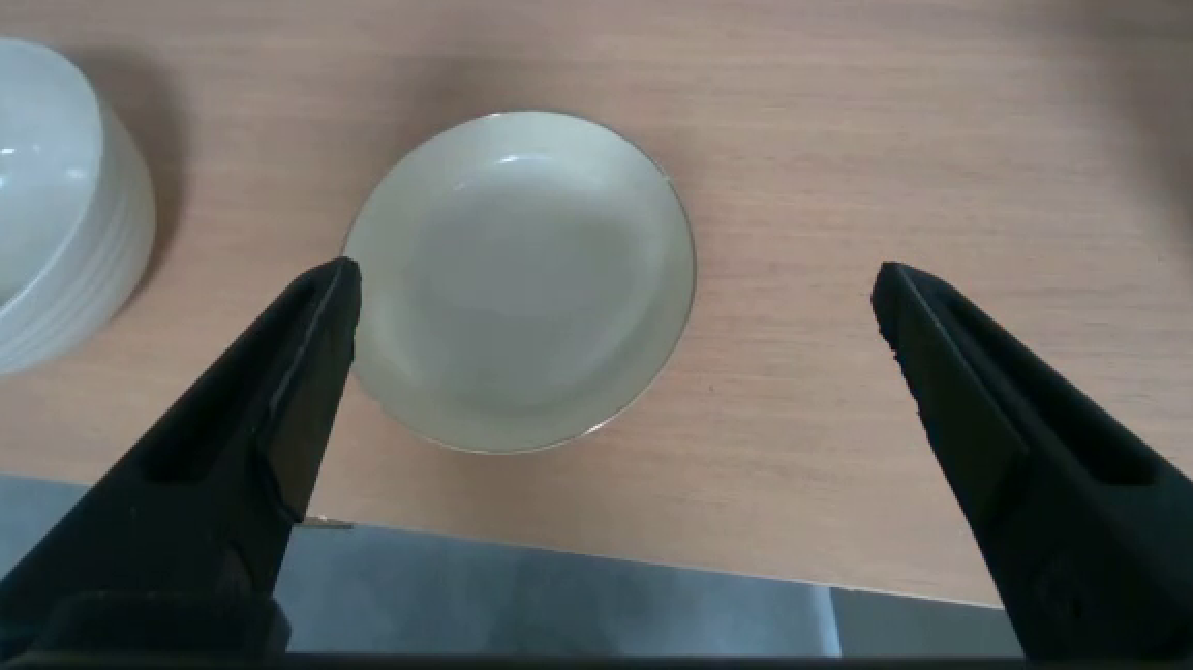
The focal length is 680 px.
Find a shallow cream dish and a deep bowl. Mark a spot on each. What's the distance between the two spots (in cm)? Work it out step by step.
Shallow cream dish: pixel (524, 280), depth ≈ 31.2 cm
Deep bowl: pixel (7, 195), depth ≈ 34.8 cm
Offset in the image plane ≈ 27.3 cm
Depth offset = 34.8 - 31.2 = 3.6 cm
Distance = √(offset in the image plane² + depth offset²) = √(27.3² + 3.6²) = 27.5 cm
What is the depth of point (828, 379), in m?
0.28
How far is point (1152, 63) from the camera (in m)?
0.30
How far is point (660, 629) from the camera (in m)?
0.95
